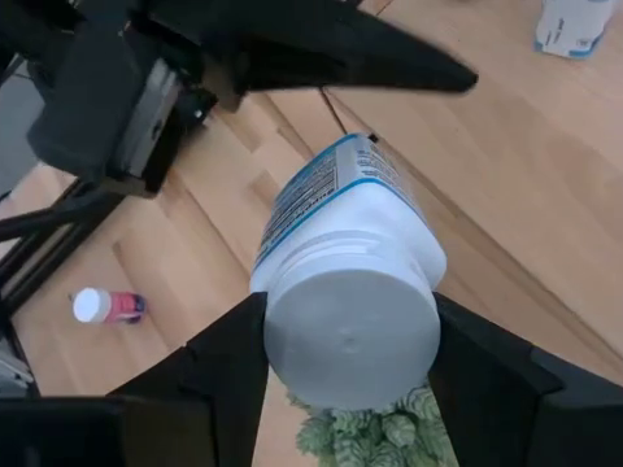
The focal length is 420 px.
1. How far is point (509, 127) from me, looking through this camera (millimetres)?
279
2. Looking at this photo, is point (345, 291) farther from the camera than point (134, 139)?
no
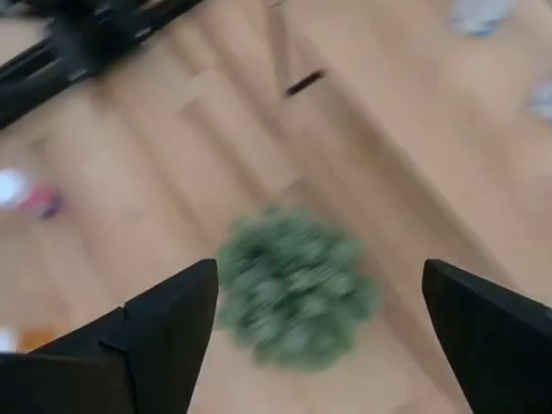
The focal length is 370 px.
3. How far is point (420, 362) from me, looking through this camera (millimetres)?
391
4. Looking at this photo, is point (340, 47) farther from the camera than point (1, 63)?
no
